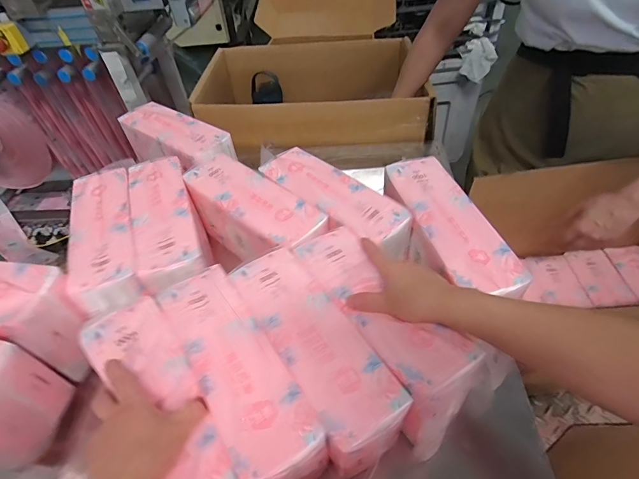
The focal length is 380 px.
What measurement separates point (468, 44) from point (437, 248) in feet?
4.520

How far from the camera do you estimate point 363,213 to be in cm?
54.0

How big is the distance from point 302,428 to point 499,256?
0.305 m

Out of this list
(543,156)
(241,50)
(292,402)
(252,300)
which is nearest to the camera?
(292,402)

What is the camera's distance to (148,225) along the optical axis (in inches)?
21.58

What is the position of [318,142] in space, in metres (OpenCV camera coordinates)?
(-0.001, -0.228, 0.885)

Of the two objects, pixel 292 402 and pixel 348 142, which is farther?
pixel 348 142

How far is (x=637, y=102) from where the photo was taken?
0.601 metres

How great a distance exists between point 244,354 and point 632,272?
2.869 feet

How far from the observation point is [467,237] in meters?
0.483

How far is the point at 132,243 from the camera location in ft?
1.741

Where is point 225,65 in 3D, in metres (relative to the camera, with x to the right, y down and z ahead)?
(-0.270, -0.501, 1.083)

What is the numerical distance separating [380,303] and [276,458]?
7.45 inches

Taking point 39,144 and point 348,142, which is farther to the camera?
point 39,144

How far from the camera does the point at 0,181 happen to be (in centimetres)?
160.6

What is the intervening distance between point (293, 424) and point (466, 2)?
0.734 m

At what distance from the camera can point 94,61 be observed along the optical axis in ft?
3.800

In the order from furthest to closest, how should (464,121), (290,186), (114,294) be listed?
(464,121) → (290,186) → (114,294)

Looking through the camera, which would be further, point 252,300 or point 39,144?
point 39,144

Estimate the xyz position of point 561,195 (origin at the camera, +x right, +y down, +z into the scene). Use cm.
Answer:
(45.1, -8.1, 69.8)

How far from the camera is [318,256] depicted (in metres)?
0.493

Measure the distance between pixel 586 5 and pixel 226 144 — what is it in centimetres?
58.1

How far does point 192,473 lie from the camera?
0.335m
